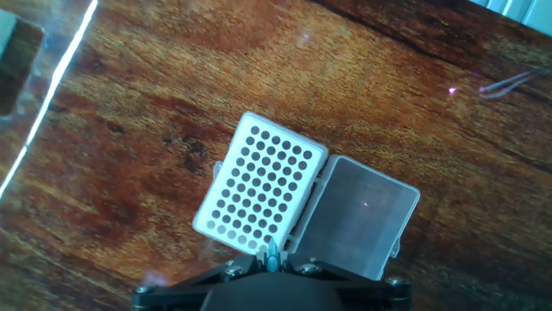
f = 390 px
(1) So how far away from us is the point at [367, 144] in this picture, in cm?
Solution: 40.4 centimetres.
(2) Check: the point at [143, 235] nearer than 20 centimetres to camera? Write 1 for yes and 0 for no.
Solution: 0
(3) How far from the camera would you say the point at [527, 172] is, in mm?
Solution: 395 millimetres.
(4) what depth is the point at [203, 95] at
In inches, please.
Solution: The depth is 16.3 inches.
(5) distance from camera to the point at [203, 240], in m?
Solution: 0.414 metres or so.
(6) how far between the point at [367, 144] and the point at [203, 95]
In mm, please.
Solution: They're about 180 millimetres apart.
